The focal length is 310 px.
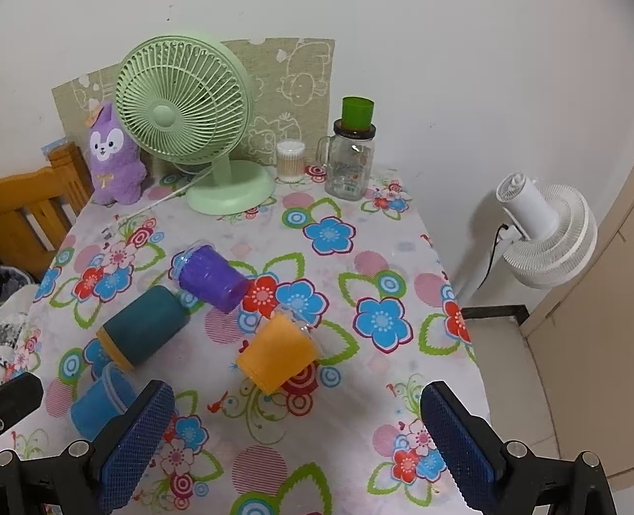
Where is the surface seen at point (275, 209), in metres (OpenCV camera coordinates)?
(-0.072, -0.087, 0.538)

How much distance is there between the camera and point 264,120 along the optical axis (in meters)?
0.580

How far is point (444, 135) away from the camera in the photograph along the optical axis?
62.5cm

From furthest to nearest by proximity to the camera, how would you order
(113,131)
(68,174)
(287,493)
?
(68,174) → (113,131) → (287,493)

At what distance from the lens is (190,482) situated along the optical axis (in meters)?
0.232

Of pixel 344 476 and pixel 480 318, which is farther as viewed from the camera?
pixel 480 318

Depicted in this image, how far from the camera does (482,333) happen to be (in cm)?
122.4

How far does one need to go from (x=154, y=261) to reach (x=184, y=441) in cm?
28.8

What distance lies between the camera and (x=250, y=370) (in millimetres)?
281

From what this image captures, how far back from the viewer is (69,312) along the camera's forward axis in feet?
1.177

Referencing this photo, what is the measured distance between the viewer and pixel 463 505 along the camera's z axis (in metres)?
0.224

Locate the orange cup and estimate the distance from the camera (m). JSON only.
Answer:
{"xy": [277, 353], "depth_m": 0.291}

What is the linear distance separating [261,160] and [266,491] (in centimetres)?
61.3

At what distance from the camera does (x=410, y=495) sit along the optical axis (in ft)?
0.777

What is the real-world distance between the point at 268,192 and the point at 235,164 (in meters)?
0.113

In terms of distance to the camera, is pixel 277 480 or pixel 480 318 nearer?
pixel 277 480

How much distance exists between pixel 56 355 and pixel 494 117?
38.37 inches

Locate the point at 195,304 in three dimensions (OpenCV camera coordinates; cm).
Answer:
(-16.6, 6.1, 38.9)
